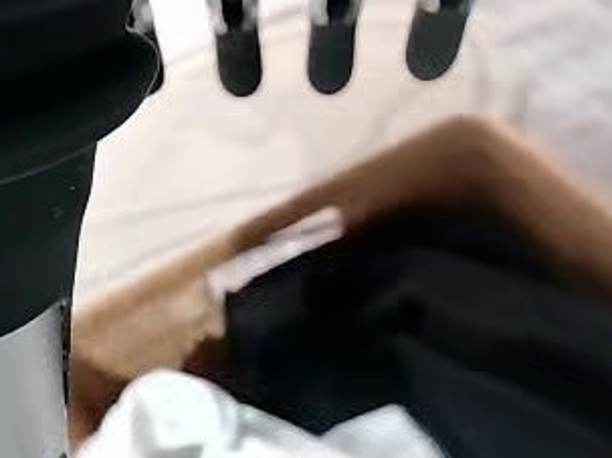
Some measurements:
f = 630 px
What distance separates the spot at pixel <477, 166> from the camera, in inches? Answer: 16.4 inches
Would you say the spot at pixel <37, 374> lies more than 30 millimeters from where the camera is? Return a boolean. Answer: True
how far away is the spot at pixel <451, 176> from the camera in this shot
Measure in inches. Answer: 16.3 inches
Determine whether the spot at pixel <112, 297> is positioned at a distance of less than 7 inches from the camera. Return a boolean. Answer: False
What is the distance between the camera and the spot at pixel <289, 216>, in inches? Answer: 15.3 inches
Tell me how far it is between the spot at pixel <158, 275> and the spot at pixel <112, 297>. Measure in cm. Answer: 2.9 centimeters
